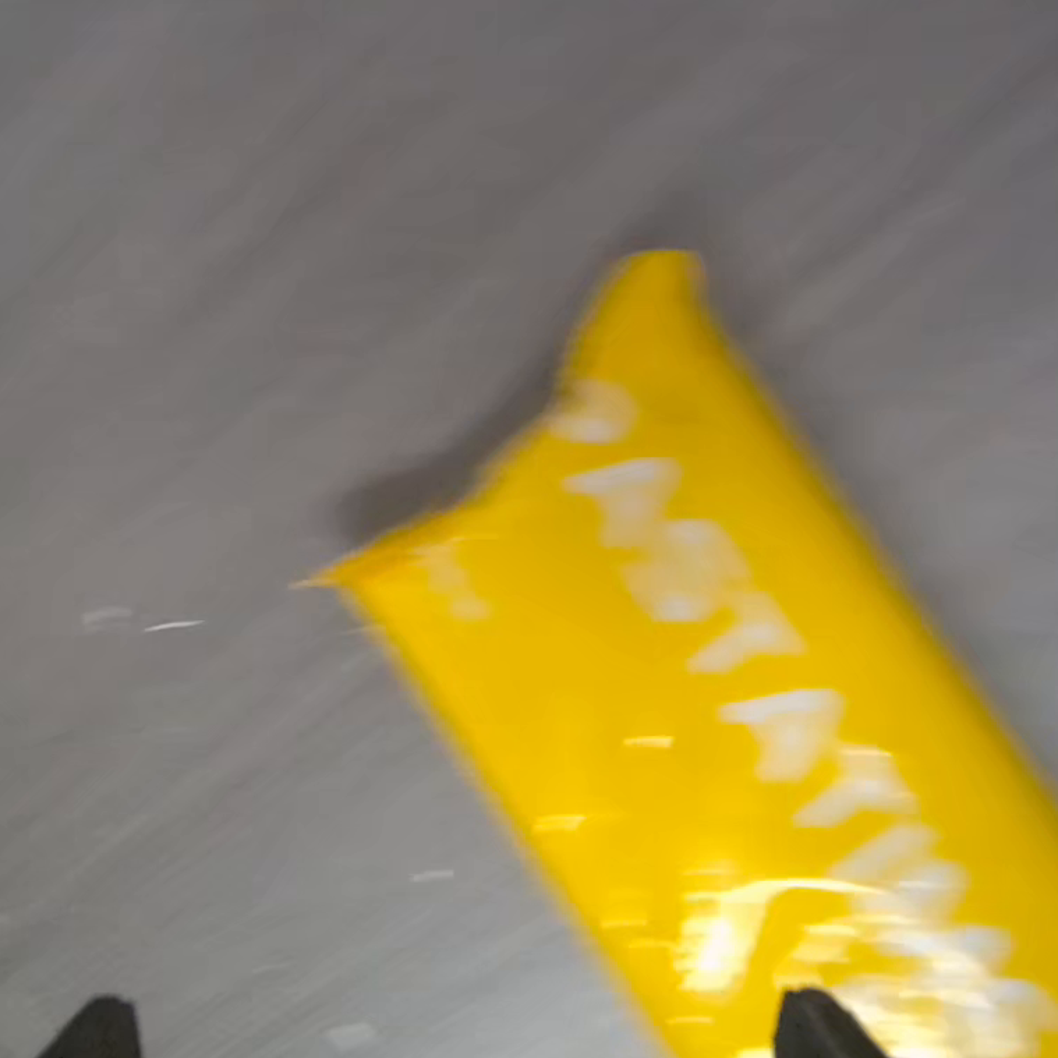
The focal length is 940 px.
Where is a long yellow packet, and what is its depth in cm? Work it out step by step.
Position in the image: (738, 749)
Endpoints: (665, 1041), (1039, 780)
Apparent span = √((1039 − 665)² + (1041 − 780)²) = 456 px
True span ≈ 8.0 cm
Distance = focal length × true span / apparent span = 940 × 8.0 / 456 = 16.5 cm
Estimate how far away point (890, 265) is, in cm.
17.4
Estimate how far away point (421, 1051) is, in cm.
21.0
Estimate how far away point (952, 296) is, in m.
0.172
